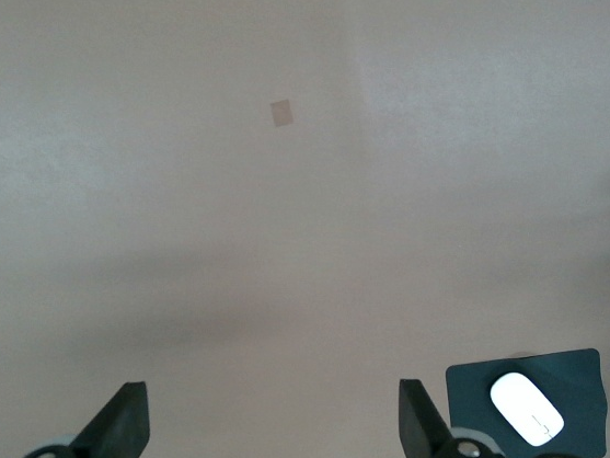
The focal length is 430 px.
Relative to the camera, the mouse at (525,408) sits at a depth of 55.4 centimetres.
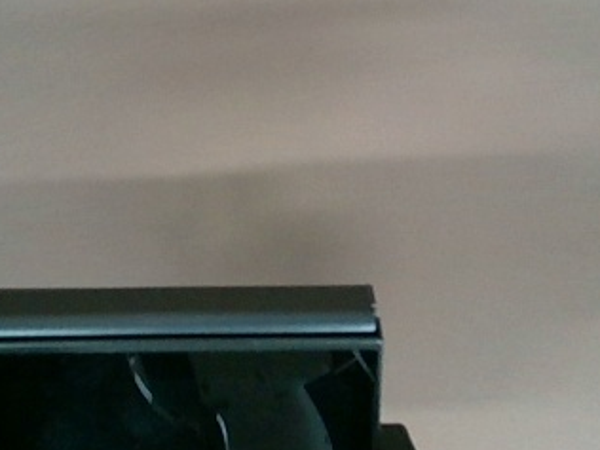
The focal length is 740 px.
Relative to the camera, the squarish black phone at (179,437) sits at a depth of 13.4 centimetres.
